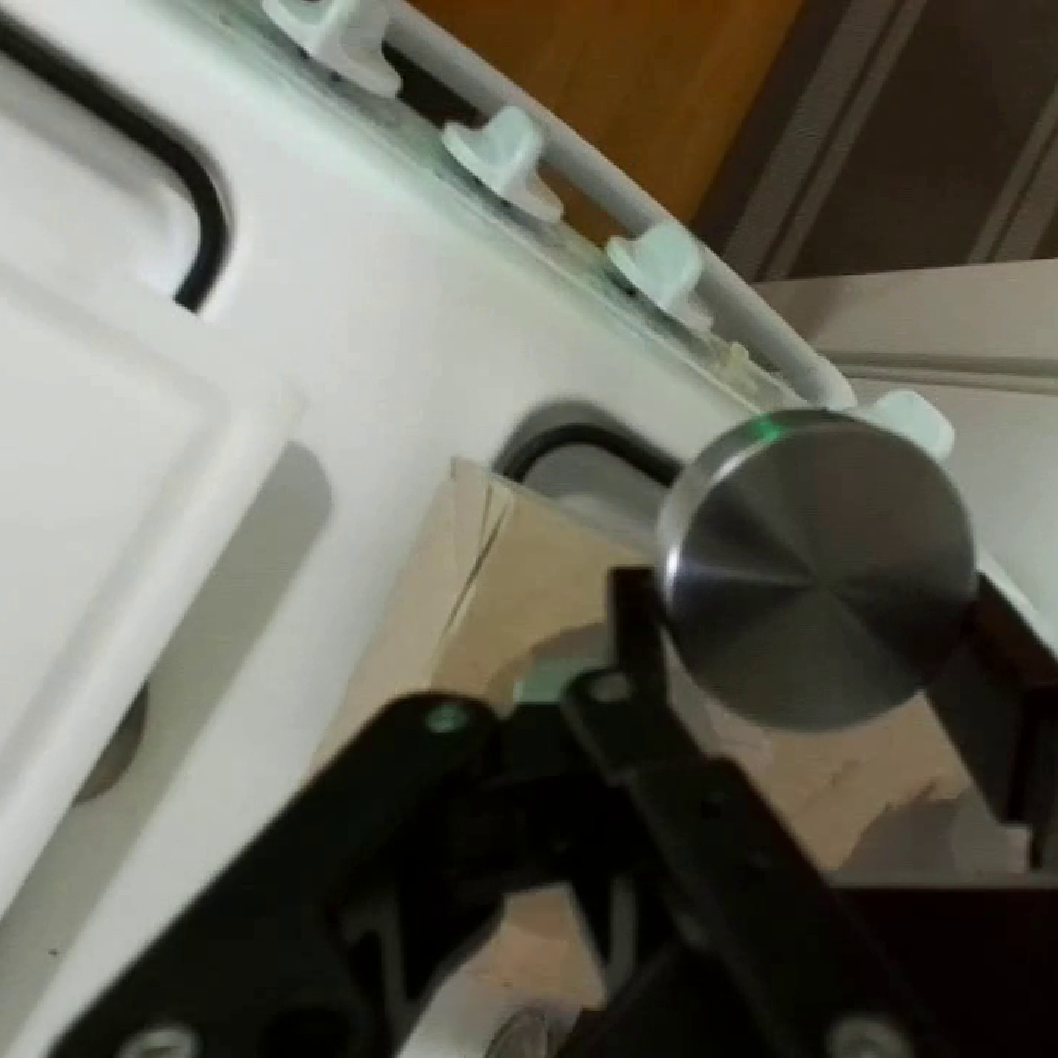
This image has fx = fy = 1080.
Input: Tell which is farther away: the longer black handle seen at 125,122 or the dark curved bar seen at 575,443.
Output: The dark curved bar.
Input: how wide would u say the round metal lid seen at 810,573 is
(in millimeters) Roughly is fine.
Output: 44 mm.
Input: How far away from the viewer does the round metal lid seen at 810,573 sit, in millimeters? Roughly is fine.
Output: 150 mm.
